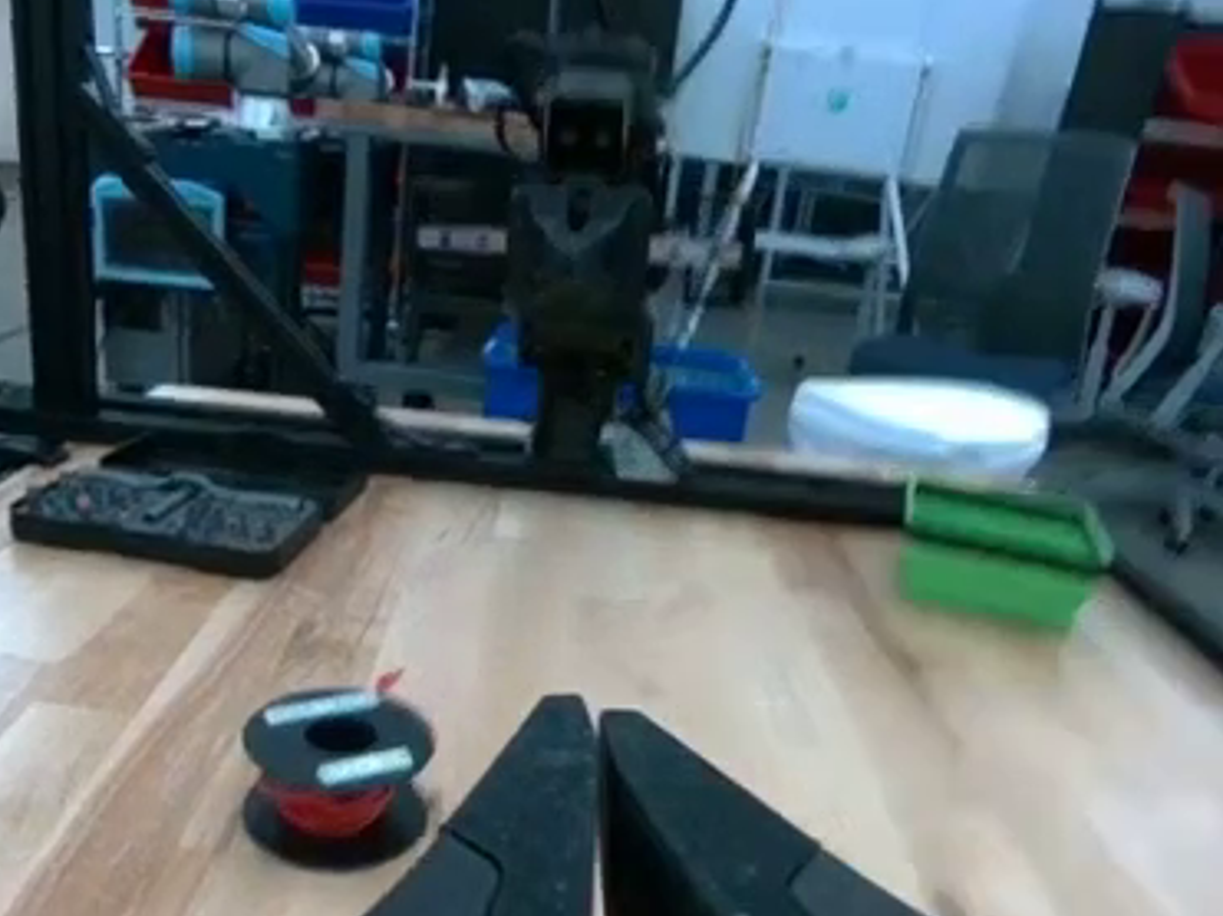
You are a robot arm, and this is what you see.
Q1. Quick check: the spool located at x=334, y=743 wider than 9 centimeters? (Y/N)
A1. N.

Q2. camera to the spool located at x=334, y=743 distance pls
Measure in cm. Reply in plain English.
A2. The camera sees the spool located at x=334, y=743 at a depth of 38.8 centimeters.

